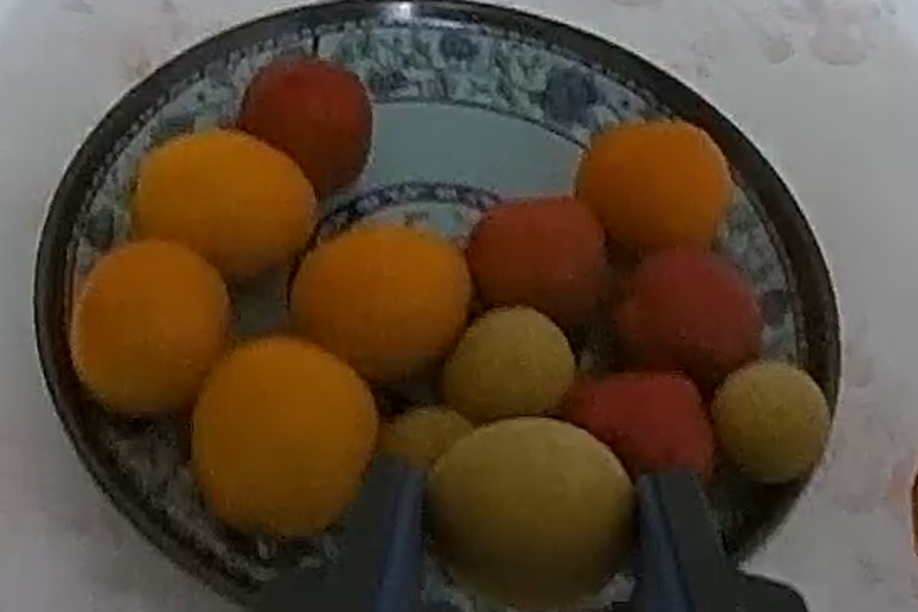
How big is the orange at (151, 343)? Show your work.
Real size ≈ 3.2 cm
Edge pixels: (151, 241), (151, 417)
Size in the image = 417 - 241 = 176 px
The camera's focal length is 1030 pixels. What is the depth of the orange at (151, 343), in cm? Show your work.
Depth = focal length × real size / size in the image = 1030 × 3.2 / 176 = 18.7 cm
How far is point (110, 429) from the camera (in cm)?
18.1
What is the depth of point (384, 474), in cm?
11.5
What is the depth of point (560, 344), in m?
0.198
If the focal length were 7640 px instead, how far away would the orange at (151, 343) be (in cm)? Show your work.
Depth = focal length × real size / size in the image = 7640 × 3.2 / 176 = 138.9 cm
